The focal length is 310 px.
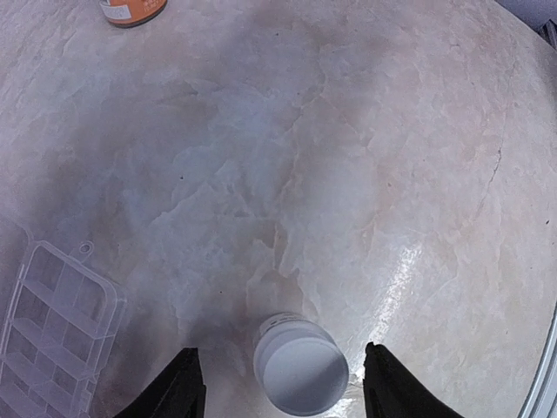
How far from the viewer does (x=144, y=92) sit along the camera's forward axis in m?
0.17

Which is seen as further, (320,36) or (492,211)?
(320,36)

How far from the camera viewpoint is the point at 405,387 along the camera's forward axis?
0.07 m

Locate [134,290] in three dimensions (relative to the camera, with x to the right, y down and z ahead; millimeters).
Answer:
(-76, 42, 145)

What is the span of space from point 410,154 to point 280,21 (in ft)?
0.43

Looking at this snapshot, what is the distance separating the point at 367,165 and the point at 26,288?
219 mm

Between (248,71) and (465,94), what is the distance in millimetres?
163

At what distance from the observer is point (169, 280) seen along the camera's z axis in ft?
0.49

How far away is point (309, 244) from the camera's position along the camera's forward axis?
0.520ft

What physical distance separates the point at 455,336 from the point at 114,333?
19.3 cm

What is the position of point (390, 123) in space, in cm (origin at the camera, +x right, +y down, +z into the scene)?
(7.0, -5.4, 18.1)

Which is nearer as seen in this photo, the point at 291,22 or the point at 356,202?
the point at 356,202

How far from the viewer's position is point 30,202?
150mm

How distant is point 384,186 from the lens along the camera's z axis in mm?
170

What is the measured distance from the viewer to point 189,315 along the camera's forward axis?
5.69 inches

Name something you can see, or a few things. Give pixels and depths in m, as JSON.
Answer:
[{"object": "tiny white bottle", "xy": [301, 364], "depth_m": 0.089}]

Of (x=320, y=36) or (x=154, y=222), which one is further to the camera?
(x=320, y=36)

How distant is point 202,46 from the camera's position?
0.607ft
